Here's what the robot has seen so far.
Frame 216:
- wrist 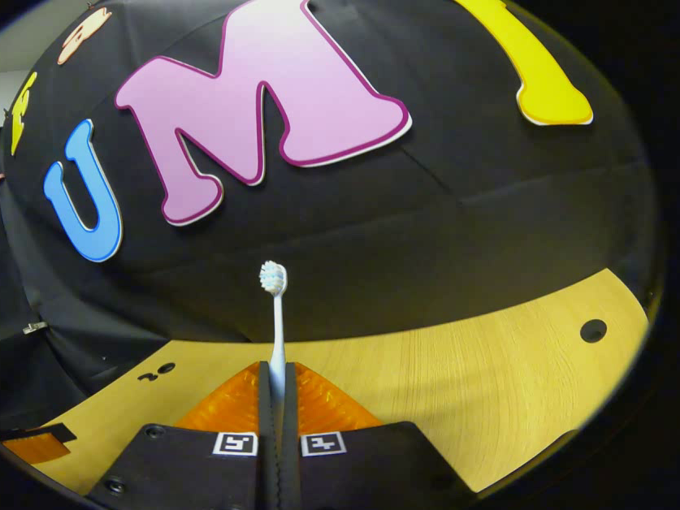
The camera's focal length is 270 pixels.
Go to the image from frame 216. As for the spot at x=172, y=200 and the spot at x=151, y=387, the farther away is the spot at x=151, y=387.
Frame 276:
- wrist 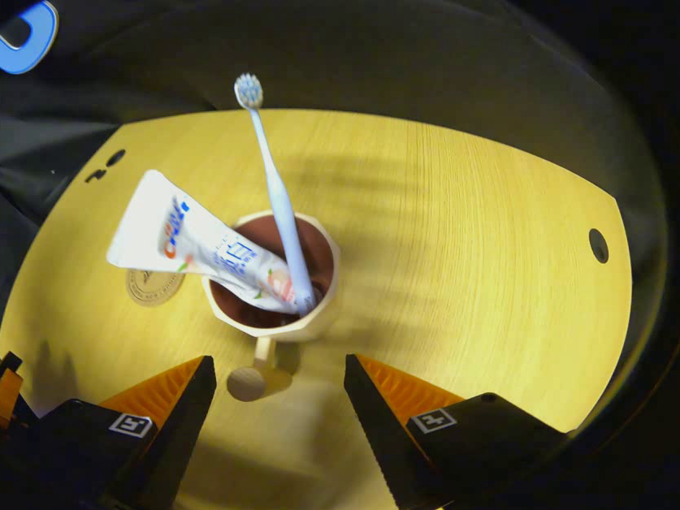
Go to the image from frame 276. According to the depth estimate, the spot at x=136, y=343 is 205 mm from the camera.
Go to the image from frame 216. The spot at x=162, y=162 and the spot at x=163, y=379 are 528 mm apart.
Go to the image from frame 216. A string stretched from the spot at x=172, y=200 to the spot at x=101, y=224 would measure 226 mm.
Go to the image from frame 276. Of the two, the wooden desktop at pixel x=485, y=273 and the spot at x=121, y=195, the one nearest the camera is the wooden desktop at pixel x=485, y=273.
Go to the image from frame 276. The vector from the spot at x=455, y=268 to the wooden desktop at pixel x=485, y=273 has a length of 34 mm.
